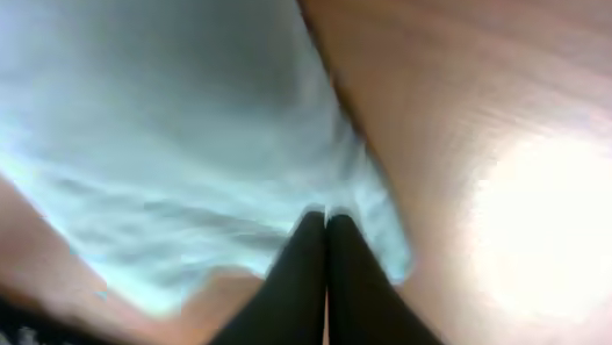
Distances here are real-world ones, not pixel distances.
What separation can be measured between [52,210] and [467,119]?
212 millimetres

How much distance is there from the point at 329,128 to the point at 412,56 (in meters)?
0.04

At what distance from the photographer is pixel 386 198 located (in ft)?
0.49

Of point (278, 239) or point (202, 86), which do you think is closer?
point (202, 86)

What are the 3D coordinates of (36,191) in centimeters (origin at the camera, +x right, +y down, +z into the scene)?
(-14.0, 1.0, 20.3)

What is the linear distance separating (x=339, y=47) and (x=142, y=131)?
0.09 meters

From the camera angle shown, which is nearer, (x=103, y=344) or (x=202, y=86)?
(x=202, y=86)

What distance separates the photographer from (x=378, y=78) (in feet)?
0.40

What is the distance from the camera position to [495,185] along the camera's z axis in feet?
0.44

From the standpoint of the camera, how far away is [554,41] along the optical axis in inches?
3.97

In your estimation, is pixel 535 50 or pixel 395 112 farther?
pixel 395 112

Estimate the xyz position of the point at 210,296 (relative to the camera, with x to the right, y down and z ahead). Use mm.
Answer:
(-56, 74, 229)

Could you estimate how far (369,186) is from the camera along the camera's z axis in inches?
5.79

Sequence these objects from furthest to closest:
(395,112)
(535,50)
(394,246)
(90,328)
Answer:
(90,328) → (394,246) → (395,112) → (535,50)

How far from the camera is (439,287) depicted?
0.17 meters

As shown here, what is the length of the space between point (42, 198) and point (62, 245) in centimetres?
4.9

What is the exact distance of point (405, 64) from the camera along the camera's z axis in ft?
0.38

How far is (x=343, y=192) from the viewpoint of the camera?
0.15 m

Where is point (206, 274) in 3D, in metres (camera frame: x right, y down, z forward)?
(-0.055, 0.057, 0.214)

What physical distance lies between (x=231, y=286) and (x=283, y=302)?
0.547 ft

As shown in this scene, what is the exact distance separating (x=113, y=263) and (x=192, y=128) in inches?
4.92

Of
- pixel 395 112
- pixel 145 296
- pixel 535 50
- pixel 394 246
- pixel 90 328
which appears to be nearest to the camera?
pixel 535 50

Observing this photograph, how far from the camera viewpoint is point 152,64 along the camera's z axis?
13.8 centimetres
